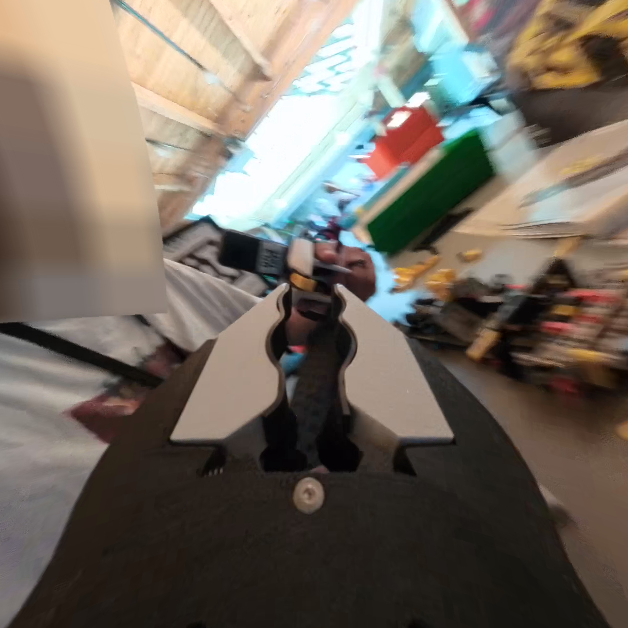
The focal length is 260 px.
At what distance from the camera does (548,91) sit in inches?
15.19

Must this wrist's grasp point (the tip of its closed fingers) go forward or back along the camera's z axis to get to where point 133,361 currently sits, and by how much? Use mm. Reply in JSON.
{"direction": "forward", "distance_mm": 185}

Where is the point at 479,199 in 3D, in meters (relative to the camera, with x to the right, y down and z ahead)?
(0.308, -0.212, 0.489)

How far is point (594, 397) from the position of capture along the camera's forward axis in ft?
0.47

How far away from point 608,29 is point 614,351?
405 mm

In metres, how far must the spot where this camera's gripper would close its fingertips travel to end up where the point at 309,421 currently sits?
0.19

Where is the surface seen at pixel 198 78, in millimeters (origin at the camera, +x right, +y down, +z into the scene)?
(-1525, -3103, 3474)

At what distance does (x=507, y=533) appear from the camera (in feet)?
0.16

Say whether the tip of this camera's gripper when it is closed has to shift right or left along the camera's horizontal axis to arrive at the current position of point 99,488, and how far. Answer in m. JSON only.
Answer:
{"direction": "left", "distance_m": 0.043}

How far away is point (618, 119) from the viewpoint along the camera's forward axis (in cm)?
33.5

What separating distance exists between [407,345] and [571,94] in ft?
1.72

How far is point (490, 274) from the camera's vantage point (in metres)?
0.29

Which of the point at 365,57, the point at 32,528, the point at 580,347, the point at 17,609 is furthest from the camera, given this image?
the point at 365,57

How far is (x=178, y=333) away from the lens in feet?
1.32

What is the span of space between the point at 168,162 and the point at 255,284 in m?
4.88

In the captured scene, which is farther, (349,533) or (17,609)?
(17,609)

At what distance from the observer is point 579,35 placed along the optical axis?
1.025 ft

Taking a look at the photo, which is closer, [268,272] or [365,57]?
[268,272]

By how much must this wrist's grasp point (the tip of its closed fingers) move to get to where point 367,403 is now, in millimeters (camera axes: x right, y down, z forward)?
(15, 39, -81)

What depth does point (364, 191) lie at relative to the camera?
3.75 m

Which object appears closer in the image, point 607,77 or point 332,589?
point 332,589

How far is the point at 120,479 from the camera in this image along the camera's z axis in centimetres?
5.5

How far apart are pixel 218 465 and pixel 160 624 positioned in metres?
0.03

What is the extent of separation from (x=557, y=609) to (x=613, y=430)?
0.14 metres

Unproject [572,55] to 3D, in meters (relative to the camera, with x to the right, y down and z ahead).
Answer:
(0.325, -0.325, 0.331)

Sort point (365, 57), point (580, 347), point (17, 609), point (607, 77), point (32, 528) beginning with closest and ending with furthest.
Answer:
1. point (580, 347)
2. point (17, 609)
3. point (32, 528)
4. point (607, 77)
5. point (365, 57)

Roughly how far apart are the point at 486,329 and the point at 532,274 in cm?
9.9
